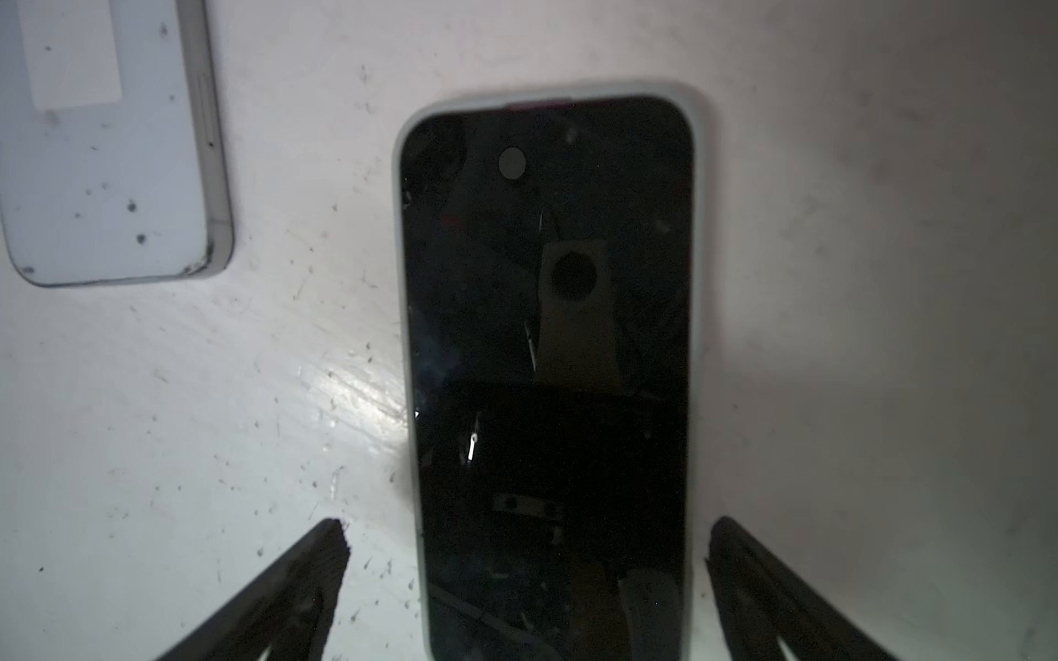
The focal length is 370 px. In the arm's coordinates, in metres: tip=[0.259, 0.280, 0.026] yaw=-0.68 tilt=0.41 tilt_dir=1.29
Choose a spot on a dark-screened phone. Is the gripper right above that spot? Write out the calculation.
Dark-screened phone: pixel (547, 343)
Where the gripper would land: (527, 520)
Error right in the picture ≈ 0.005 m
Error up in the picture ≈ 0.046 m
Picture right, in the arm's axes = (cos(yaw), sin(yaw)) = (cos(-0.68), sin(-0.68)) = (0.778, -0.629)
Picture up, in the arm's axes = (-sin(yaw), cos(yaw)) = (0.629, 0.778)
Move = error right · picture right + error up · picture up = 0.005 · (0.778, -0.629) + 0.046 · (0.629, 0.778) = (0.033, 0.033) m
Goal = tip + move = (0.259, 0.280) + (0.033, 0.033) = (0.292, 0.313) m
Length of the move = √(0.033² + 0.033²) = 0.047 m
Lined up (within 0.02 m)? 0.047 ≥ 0.02, so no
